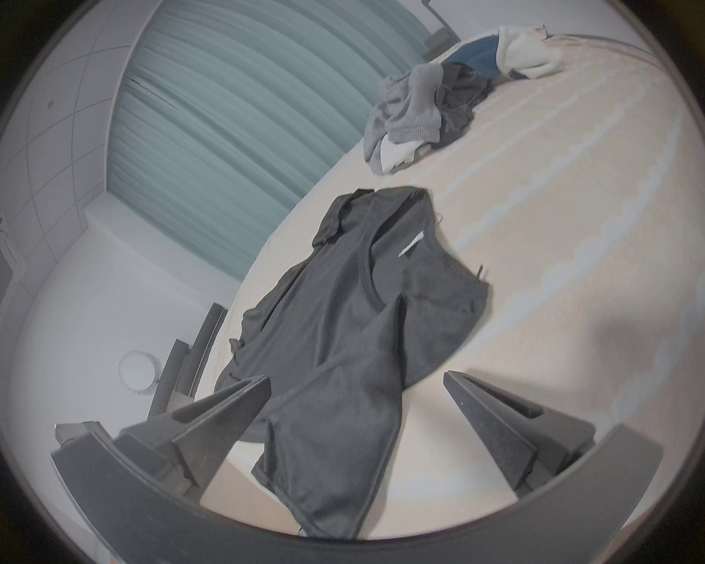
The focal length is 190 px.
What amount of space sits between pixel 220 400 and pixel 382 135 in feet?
1.490

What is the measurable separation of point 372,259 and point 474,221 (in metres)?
0.111

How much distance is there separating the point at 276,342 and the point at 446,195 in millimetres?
318

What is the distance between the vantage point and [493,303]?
10.2 cm

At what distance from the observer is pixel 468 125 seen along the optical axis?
22.7cm

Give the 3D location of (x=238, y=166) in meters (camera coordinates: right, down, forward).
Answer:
(-1.018, -1.034, 1.379)

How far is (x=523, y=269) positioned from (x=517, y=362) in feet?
0.192

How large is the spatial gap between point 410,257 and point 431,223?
0.143ft

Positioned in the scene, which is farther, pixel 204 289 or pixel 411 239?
pixel 204 289

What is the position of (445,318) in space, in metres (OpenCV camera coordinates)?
(0.061, 0.024, 0.114)

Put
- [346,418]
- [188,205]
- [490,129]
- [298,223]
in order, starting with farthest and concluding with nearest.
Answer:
[188,205] > [298,223] > [490,129] > [346,418]

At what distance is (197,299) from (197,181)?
143.2 cm

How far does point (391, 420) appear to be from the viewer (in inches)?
4.08

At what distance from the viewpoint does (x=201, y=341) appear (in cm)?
179.5

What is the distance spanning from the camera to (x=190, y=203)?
1.597 metres

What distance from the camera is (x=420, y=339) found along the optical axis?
12.1cm

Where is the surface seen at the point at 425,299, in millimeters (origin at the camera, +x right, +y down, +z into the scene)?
(55, 13, 135)

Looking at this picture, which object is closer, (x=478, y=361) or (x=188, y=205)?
(x=478, y=361)

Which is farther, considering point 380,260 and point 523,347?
point 380,260

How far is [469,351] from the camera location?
0.099 m

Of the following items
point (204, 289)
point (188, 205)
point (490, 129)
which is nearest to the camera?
point (490, 129)

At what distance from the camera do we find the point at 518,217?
0.112 m

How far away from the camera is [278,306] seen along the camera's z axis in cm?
34.1
